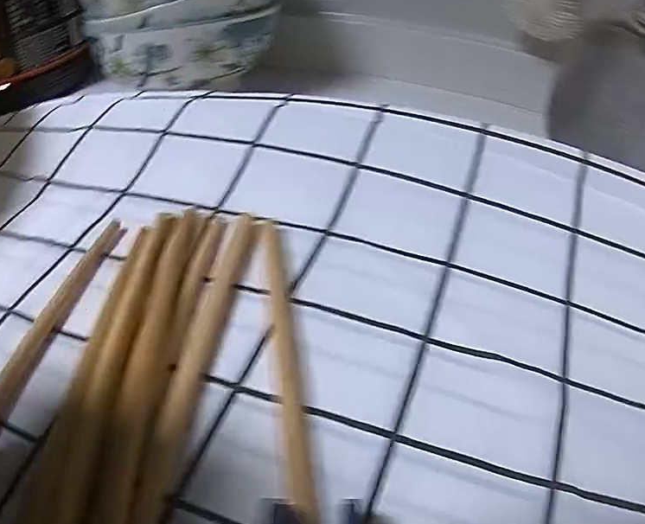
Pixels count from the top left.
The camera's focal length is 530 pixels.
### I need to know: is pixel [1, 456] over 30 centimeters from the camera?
no

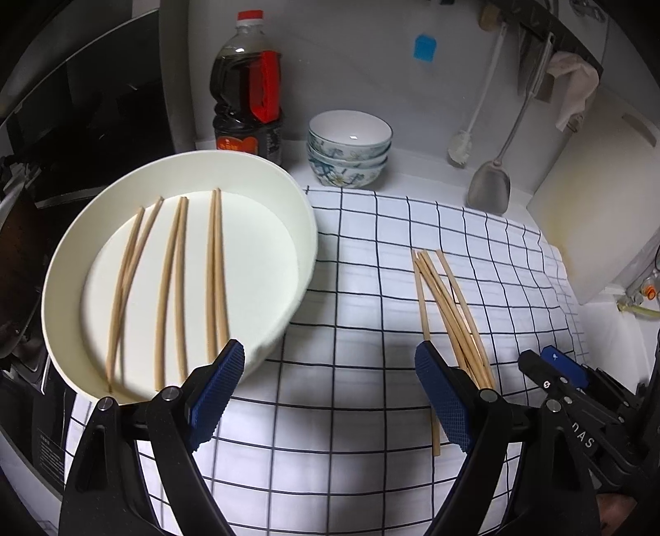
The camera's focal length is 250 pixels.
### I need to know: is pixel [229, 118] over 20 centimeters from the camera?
yes

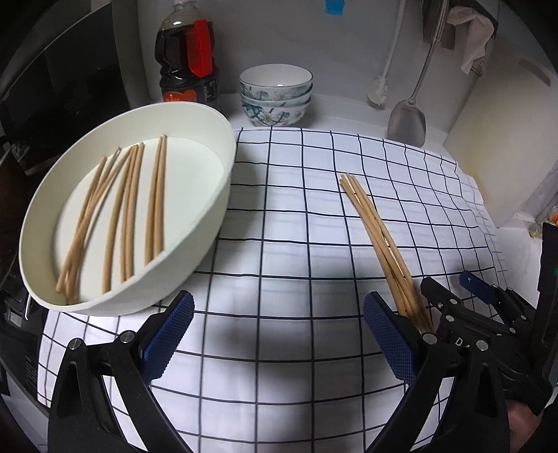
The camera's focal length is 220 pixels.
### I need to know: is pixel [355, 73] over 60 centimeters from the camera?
no

